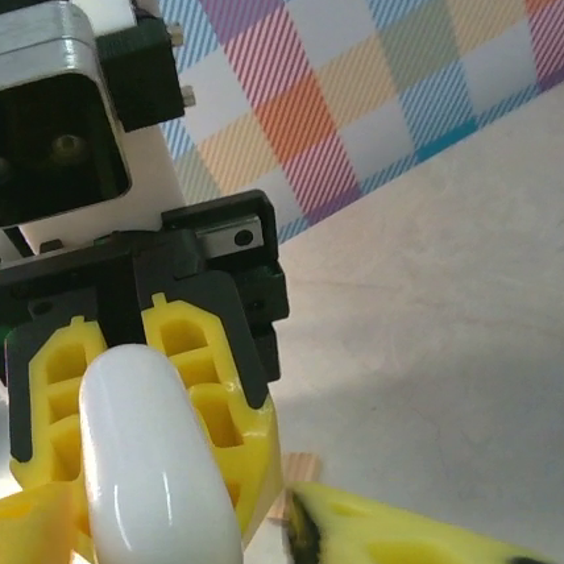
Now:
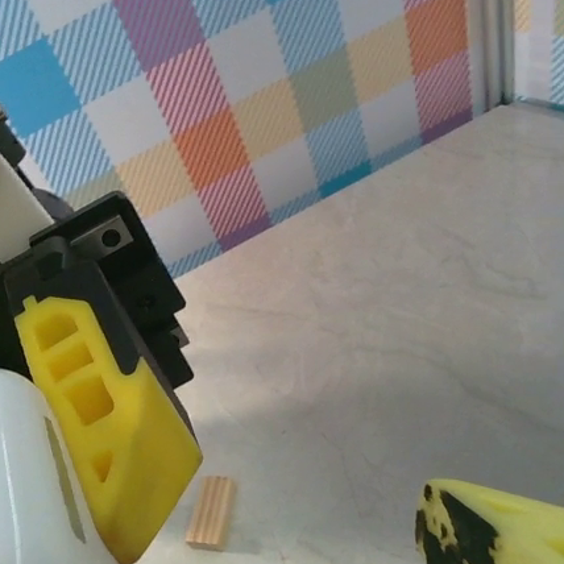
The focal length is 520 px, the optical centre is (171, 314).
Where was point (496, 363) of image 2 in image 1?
out of view
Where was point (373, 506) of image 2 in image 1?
[474, 488]
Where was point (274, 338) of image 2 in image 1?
[364, 311]
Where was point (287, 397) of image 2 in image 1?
[378, 372]
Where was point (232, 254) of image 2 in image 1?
[319, 228]
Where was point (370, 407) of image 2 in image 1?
[472, 382]
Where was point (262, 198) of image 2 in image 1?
[352, 167]
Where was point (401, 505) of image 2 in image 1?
[506, 488]
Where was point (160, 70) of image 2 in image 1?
[238, 41]
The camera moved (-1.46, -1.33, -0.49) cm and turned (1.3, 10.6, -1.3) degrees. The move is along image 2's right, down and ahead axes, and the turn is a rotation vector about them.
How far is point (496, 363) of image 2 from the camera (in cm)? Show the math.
Match in image 1: out of view, so can't triangulate
Depth ≈ 43.8 cm
